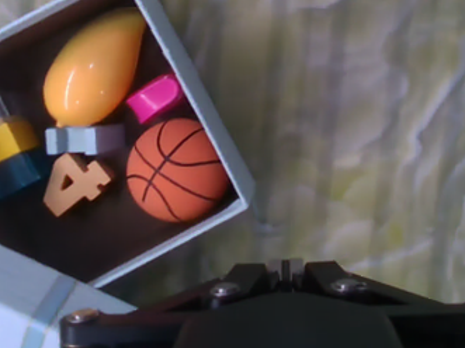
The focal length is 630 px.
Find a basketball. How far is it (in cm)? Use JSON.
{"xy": [176, 170], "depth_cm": 34.8}
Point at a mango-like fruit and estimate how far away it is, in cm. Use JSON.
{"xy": [89, 79], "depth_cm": 37.1}
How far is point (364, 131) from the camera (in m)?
0.41
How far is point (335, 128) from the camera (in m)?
0.41
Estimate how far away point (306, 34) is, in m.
0.41
